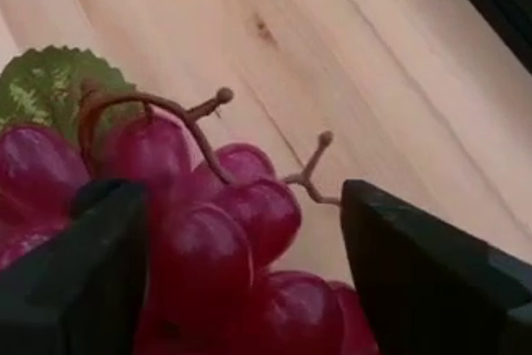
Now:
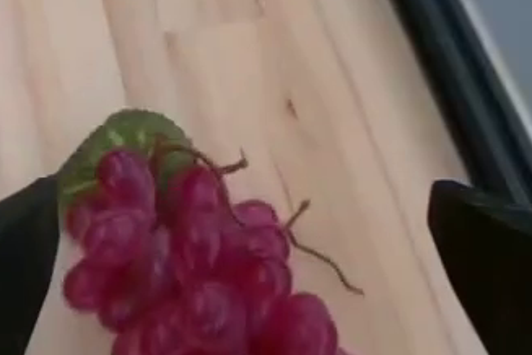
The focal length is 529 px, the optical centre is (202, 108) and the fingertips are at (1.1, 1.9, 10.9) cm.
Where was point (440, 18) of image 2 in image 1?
out of view
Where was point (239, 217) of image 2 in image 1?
[222, 170]
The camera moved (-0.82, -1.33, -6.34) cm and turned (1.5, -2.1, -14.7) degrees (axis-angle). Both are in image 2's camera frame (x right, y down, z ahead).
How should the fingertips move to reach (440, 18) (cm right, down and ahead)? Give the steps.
Match in image 1: out of view, so can't triangulate
Estimated depth ≈ 23.5 cm
Right of the camera = (x - centre x) · depth / focal length = (440 - 202) · 23.5 / 529 = 10.6 cm
Down from the camera = (y - centre y) · depth / focal length = (18 - 108) · 23.5 / 529 = -4.0 cm
From the fingertips = (right, down, depth) - fingertips = (10.6, -4.0, 23.5) - (1.1, 1.9, 10.9) = (9.5, -5.9, 12.6) cm
Between the fingers? no
